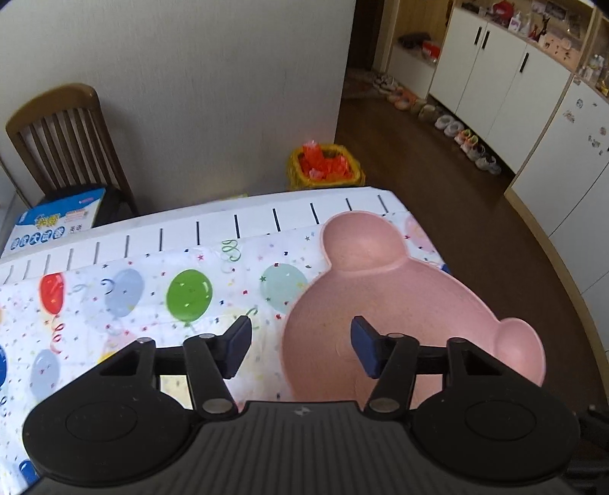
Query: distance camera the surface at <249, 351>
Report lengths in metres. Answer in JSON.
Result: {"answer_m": 0.201}
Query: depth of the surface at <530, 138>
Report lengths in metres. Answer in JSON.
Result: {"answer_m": 1.154}
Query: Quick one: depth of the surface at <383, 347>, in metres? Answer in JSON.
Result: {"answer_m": 0.097}
